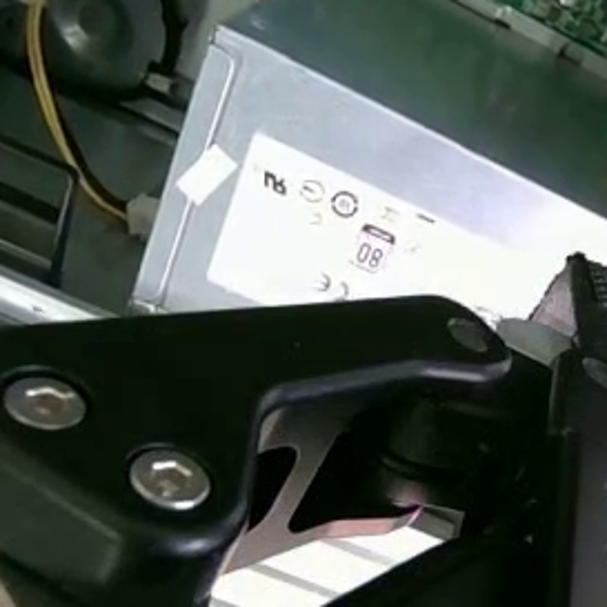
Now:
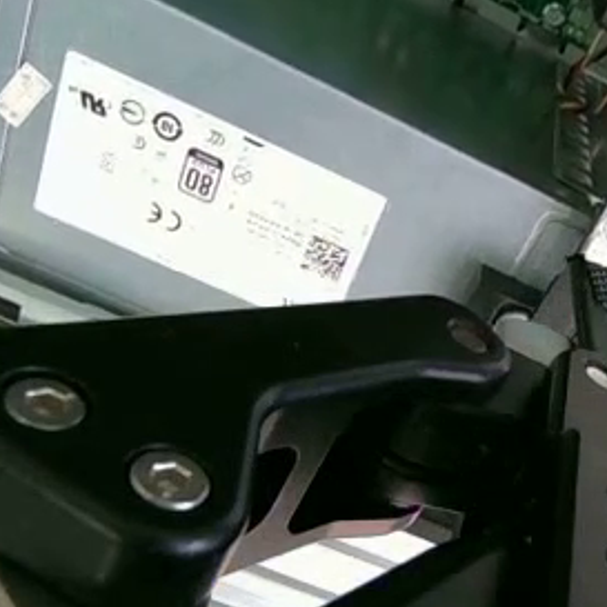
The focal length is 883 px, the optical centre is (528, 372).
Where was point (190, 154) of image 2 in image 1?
[364, 230]
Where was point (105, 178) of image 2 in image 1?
[279, 252]
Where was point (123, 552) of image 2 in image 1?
on the gripper
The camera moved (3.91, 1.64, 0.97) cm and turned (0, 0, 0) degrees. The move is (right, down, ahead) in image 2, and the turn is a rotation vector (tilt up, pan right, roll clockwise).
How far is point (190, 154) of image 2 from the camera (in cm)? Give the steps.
Match in image 1: (364, 230)
Lens distortion: small
Corrected for the turn = (364, 230) rotated by (0, 0, 0) degrees = (364, 230)
Shift in x = 364 - 190 = 174 px
Pixels from centre = 364 - 528 = -164 px
Depth = (focal length · move right - pixels from centre · move ahead) / shift = (883 · 3.91 - (-164) · 0.97) / 174 = (3452.53 - (-159.08)) / 174 = 3611.61 / 174 = 20.8 cm
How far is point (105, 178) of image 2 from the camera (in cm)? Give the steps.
Match in image 1: (279, 252)
Lens distortion: small
Corrected for the turn = (279, 252) rotated by (0, 0, 0) degrees = (279, 252)
Shift in x = 279 - 105 = 174 px
Pixels from centre = 279 - 528 = -249 px
Depth = (focal length · move right - pixels from centre · move ahead) / shift = (883 · 3.91 - (-249) · 0.97) / 174 = (3452.53 - (-241.53)) / 174 = 3694.06 / 174 = 21.2 cm
